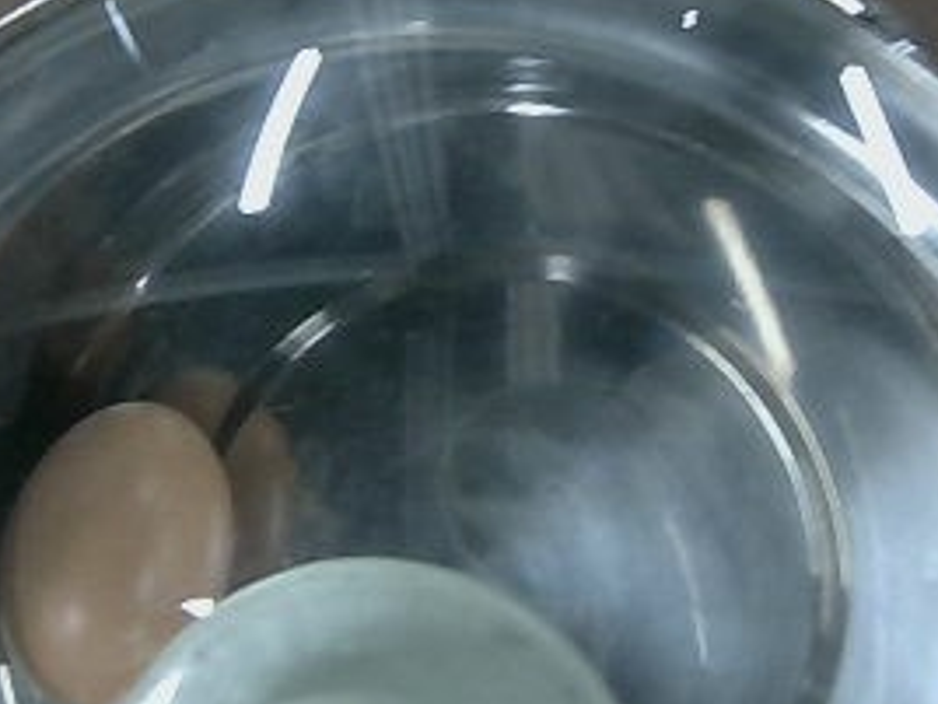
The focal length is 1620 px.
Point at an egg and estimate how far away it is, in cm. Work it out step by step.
Position in the image: (120, 530)
Opposite edges: (10, 657), (209, 440)
Size in the image = √((209 − 10)² + (657 − 440)²) = 294 px
True size ≈ 5.2 cm
Distance = focal length × true size ÷ size in the image = 1620 × 5.2 ÷ 294 = 28.7 cm
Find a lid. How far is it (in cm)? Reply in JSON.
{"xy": [554, 250], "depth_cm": 31.3}
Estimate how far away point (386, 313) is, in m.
0.321
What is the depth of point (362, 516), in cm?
32.7
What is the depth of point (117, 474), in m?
0.300
